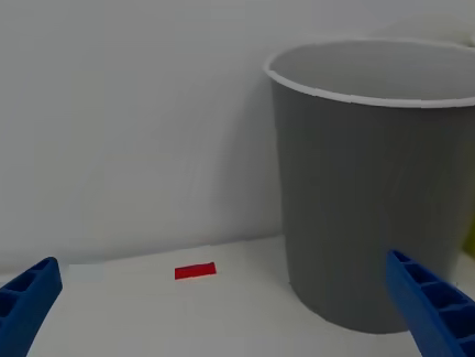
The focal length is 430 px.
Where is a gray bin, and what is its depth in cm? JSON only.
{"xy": [376, 188], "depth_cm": 31.7}
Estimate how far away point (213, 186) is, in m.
0.490
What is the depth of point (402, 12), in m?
0.448
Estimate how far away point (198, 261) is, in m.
0.497
